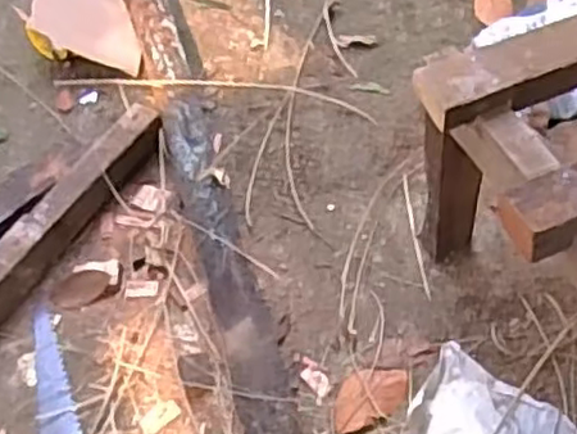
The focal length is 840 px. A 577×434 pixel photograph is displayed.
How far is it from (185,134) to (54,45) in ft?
1.00

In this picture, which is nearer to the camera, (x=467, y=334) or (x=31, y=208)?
(x=467, y=334)

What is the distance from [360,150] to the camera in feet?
3.81

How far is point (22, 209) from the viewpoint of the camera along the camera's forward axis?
1.09 meters

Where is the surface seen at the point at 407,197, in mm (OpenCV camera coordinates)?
(157, -26, 1103)

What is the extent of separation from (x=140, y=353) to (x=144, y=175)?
0.26m

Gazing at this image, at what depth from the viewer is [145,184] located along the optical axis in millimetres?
1144

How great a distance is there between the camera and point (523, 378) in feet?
3.03

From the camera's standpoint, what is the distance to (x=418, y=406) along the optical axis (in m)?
0.90

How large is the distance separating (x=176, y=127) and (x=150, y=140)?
0.04 metres

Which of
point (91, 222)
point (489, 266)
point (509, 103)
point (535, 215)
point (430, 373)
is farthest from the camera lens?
point (91, 222)

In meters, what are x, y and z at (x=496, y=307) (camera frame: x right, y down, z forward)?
(0.250, 0.109, 0.990)

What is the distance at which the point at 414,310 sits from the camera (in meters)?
1.00

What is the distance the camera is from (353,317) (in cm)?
99.5

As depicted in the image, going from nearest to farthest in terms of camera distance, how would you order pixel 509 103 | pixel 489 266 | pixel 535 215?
pixel 535 215 < pixel 509 103 < pixel 489 266

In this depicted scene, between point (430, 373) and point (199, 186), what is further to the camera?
point (199, 186)

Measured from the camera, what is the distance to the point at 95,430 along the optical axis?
940 millimetres

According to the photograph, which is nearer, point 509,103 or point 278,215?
point 509,103

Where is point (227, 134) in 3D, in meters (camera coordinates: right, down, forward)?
(-0.085, -0.117, 1.211)

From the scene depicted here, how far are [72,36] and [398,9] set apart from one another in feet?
1.65

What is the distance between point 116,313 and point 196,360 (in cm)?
12.3

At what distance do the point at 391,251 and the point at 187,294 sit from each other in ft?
0.84

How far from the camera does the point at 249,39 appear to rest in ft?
4.34
